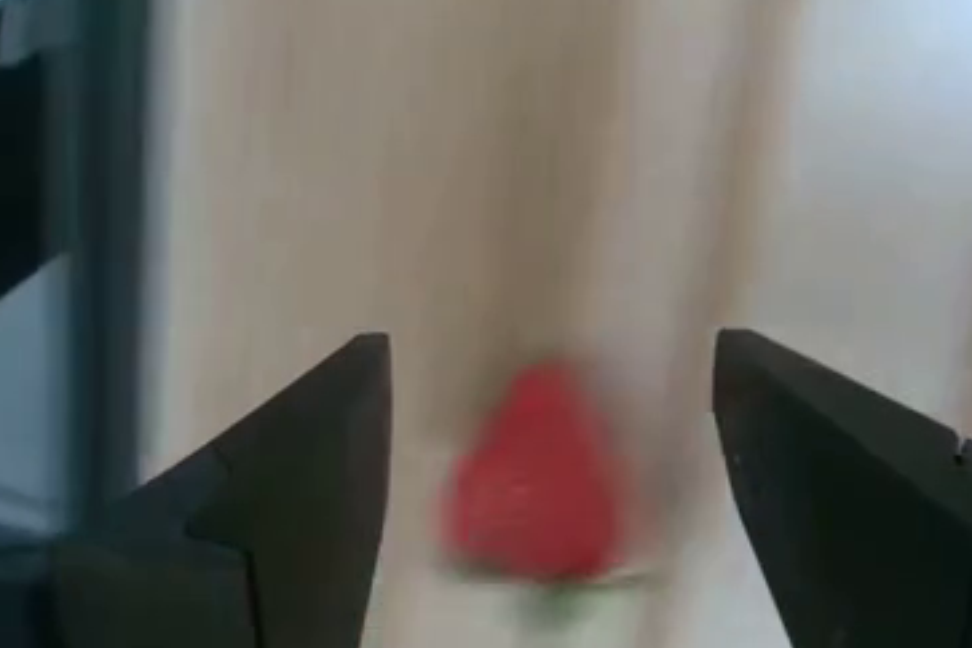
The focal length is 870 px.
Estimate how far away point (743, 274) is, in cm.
14.1
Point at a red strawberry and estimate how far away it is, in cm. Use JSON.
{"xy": [531, 504], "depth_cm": 15.1}
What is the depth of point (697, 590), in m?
0.153
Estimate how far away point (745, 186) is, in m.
0.139
